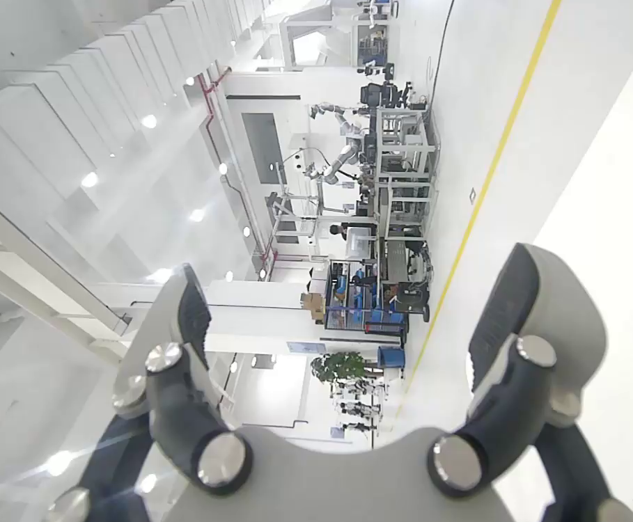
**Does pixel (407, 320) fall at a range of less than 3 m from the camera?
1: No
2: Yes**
1: No

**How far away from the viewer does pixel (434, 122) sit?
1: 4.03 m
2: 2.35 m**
1: 4.03 m

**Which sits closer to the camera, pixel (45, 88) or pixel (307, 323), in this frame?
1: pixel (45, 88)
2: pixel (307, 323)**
1: pixel (45, 88)

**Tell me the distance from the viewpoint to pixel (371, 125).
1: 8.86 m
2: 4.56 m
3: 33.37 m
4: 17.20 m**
2: 4.56 m

